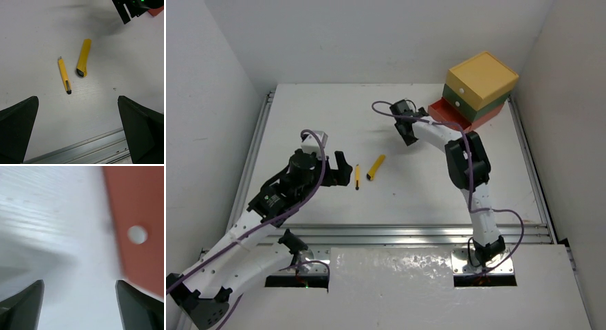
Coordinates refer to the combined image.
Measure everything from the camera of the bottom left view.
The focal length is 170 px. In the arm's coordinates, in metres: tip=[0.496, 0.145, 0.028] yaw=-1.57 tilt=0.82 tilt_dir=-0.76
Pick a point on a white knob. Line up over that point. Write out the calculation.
White knob: at (137, 234)
Spot straight below the gripper: (56, 271)
Error right in the image ≈ 0.081 m
Error up in the image ≈ 0.037 m
Image right, in the arm's axes = (cos(yaw), sin(yaw)) = (cos(-1.57), sin(-1.57)) = (0.001, -1.000)
Image up, in the arm's axes = (-sin(yaw), cos(yaw)) = (1.000, 0.001)
Move = error right × image right + error up × image up = 0.081 × (0.001, -1.000) + 0.037 × (1.000, 0.001) = (0.037, -0.081) m
Goal = tip + move = (0.496, 0.145) + (0.037, -0.081) = (0.533, 0.064) m
Length of the move = √(0.037² + (-0.081)²) = 0.089 m
Lined up before the move (within 0.02 m)? 0.089 ≥ 0.02, so no
